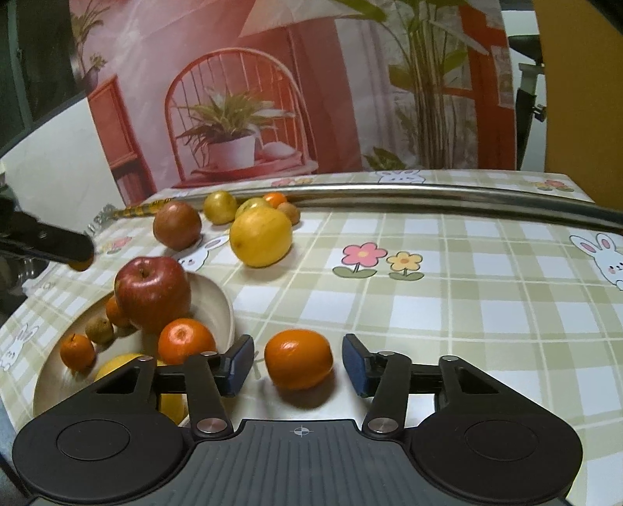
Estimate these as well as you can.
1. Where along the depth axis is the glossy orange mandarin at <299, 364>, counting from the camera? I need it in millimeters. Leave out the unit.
131
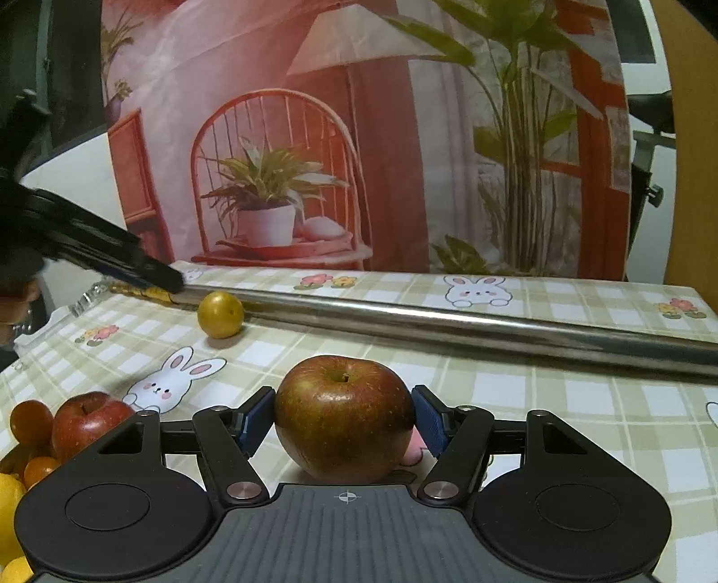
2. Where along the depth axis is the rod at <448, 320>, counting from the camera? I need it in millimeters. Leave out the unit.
244
